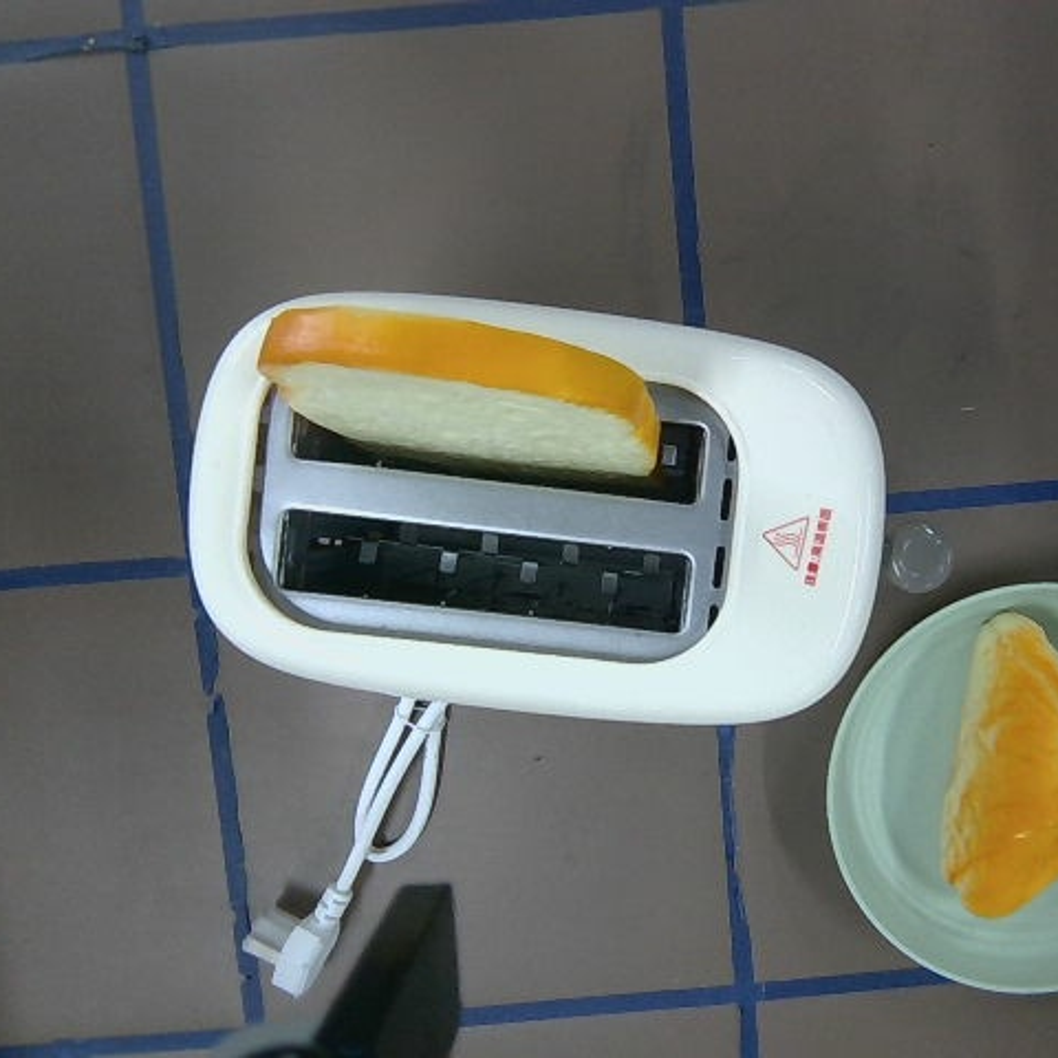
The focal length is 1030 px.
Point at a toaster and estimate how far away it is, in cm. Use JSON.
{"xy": [695, 594], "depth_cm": 33.0}
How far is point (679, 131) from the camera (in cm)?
47.4
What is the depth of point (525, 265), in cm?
47.9
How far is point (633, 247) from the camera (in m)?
0.479
